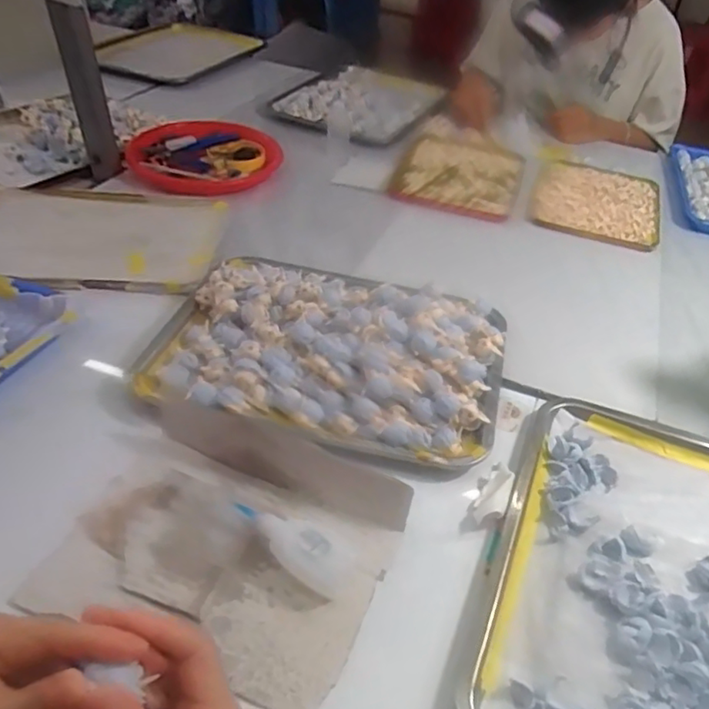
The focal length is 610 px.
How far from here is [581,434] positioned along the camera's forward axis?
0.59m

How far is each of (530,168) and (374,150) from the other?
277 millimetres

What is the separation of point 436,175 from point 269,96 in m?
0.39

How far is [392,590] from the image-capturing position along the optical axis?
48.1cm

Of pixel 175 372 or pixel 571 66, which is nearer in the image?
pixel 175 372

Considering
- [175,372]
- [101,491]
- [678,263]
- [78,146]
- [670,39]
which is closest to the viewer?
[101,491]

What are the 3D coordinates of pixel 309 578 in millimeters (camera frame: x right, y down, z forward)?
(-30, 164, 460)

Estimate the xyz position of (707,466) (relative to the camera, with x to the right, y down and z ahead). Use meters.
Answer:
(0.347, 0.110, 0.561)

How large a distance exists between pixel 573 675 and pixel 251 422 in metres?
0.33

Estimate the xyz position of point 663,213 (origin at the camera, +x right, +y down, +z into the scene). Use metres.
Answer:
(0.526, -0.240, 0.978)

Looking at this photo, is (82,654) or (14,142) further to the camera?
(14,142)

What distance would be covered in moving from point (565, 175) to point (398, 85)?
16.85 inches

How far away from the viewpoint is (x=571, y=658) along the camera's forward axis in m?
0.43

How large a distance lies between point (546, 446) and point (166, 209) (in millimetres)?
609

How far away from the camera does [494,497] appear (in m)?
0.52

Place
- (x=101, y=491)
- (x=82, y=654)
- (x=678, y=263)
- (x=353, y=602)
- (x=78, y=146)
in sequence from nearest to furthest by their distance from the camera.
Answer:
(x=82, y=654) → (x=353, y=602) → (x=101, y=491) → (x=678, y=263) → (x=78, y=146)

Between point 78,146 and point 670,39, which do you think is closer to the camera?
point 78,146

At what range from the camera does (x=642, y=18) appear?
1103 mm

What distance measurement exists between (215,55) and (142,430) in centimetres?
94.0

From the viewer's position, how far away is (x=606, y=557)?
0.48m

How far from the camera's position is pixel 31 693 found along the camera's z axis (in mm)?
300

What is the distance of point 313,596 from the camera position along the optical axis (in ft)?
1.54

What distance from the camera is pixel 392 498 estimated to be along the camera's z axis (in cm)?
50.7
